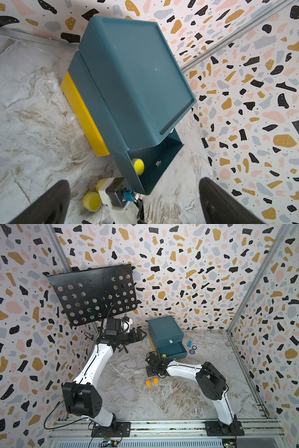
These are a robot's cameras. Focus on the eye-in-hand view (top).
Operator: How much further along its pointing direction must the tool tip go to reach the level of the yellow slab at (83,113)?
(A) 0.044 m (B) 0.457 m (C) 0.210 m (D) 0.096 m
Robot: C
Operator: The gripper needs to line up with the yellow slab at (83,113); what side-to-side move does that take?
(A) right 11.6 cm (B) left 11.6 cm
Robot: B
